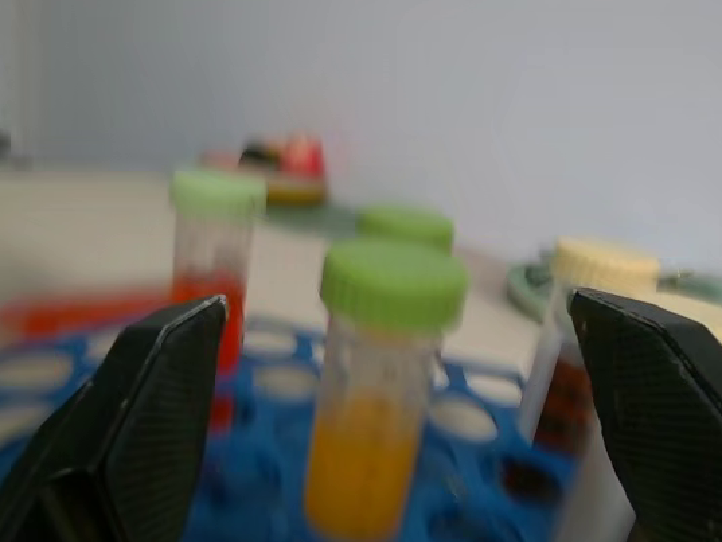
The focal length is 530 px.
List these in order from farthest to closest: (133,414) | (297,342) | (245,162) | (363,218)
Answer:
(245,162) > (297,342) > (363,218) > (133,414)

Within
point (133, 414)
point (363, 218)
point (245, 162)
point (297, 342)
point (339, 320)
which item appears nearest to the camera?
point (133, 414)

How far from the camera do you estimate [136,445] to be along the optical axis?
61 mm

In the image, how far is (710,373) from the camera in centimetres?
6.7

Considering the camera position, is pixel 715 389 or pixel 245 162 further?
pixel 245 162

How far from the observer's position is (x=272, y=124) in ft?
2.805

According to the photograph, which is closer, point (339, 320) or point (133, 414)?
point (133, 414)

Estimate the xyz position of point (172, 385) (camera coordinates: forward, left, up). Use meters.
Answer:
(0.072, 0.026, -0.016)

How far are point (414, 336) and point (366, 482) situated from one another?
42 millimetres

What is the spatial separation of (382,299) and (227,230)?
3.48 inches

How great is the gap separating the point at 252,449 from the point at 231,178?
0.324 feet

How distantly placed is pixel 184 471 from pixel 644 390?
0.067 m

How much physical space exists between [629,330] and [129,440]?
0.071 meters

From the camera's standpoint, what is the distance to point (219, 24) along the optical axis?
862mm

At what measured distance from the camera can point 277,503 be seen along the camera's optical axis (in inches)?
5.67

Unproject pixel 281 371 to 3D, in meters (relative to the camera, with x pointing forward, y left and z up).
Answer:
(0.222, 0.034, -0.042)

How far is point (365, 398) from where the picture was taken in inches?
5.10

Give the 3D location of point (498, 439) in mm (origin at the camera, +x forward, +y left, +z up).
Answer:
(199, -51, -63)

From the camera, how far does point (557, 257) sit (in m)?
0.182

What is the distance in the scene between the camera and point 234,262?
0.644ft

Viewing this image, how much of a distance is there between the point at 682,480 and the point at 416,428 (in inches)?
3.05

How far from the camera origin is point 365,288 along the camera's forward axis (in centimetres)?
12.1

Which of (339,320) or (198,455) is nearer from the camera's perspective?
(198,455)
